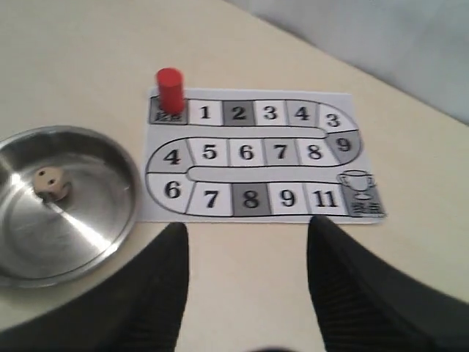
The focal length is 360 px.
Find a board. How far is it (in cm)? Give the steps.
Pixel: (245, 155)
Edges: (144, 154), (367, 158)
Size in the image = √((367 − 144)² + (158 − 154)²) = 223 px
Physical size ≈ 29.5 cm
Depth = focal length × physical size / size in the image = 360 × 29.5 / 223 = 47.6 cm
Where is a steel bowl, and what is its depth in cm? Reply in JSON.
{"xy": [53, 241], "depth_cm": 38.0}
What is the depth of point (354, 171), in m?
0.476
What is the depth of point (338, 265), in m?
0.087
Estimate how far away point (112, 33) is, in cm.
57.3
